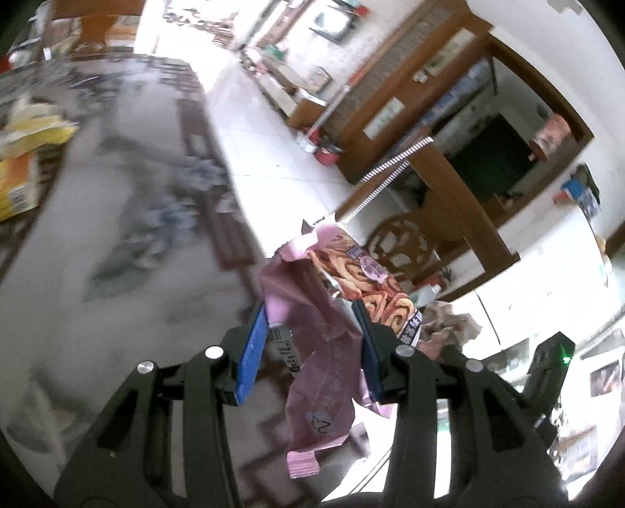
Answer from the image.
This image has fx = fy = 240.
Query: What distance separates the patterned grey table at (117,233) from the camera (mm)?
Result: 168 millimetres
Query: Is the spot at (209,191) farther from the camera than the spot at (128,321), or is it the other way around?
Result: The spot at (209,191)
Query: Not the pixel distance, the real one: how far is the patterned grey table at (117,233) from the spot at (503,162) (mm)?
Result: 3935 millimetres
